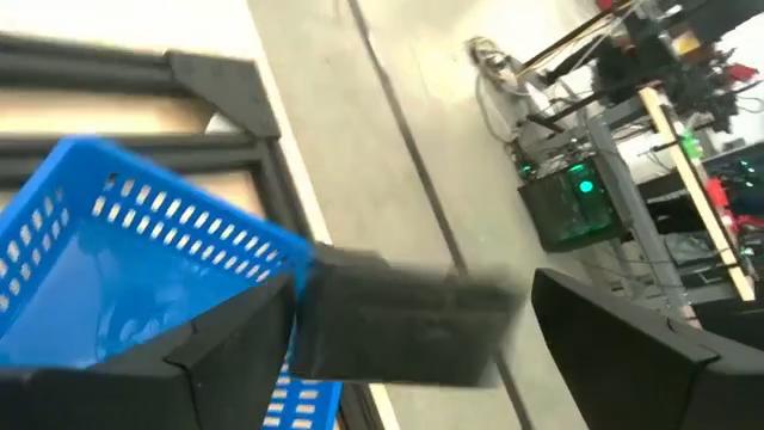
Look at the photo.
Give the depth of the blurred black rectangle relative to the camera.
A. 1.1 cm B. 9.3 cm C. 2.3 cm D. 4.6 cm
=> B
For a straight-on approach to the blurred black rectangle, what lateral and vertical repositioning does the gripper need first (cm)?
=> Left by 0.5 cm, down by 0.0 cm.
